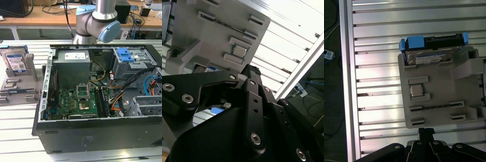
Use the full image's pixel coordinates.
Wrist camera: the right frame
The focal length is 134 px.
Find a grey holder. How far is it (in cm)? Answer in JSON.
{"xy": [444, 98], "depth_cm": 37.0}
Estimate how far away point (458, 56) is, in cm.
37.6
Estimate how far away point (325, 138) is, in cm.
118.3
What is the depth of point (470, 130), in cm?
37.7
